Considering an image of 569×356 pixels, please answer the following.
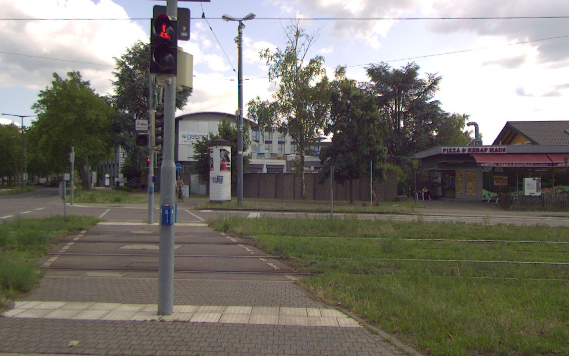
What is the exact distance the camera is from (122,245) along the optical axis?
29.5 ft

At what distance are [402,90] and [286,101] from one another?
29.7 m

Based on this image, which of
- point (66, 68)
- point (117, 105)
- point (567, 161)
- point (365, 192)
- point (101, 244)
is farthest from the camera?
point (117, 105)

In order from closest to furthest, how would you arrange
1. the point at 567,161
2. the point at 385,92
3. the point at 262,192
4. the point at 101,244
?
1. the point at 101,244
2. the point at 567,161
3. the point at 262,192
4. the point at 385,92

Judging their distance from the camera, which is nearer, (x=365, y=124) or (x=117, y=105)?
(x=365, y=124)

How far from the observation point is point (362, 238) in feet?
34.8

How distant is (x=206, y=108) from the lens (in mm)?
50658

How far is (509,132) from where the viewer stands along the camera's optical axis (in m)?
43.9

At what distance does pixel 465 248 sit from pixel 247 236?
5.06 metres

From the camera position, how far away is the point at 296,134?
32.5m

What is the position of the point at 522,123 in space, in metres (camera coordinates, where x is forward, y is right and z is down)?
(40.66, 22.51, -4.98)

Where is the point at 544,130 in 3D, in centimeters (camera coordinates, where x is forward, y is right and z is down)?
(3830, 2308, -406)

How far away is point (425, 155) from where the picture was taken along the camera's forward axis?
37439 millimetres

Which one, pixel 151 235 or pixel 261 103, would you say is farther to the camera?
pixel 261 103

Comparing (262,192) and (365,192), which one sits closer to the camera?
(365,192)

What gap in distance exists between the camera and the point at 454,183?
109ft

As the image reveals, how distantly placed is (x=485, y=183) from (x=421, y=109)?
987 inches

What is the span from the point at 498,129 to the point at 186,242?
4190 centimetres

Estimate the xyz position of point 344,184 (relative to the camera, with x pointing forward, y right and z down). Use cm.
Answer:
(3545, 494, 51)

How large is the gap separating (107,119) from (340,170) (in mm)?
36170

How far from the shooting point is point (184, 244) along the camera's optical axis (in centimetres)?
924

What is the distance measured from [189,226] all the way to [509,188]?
87.9ft

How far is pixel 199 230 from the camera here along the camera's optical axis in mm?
11756
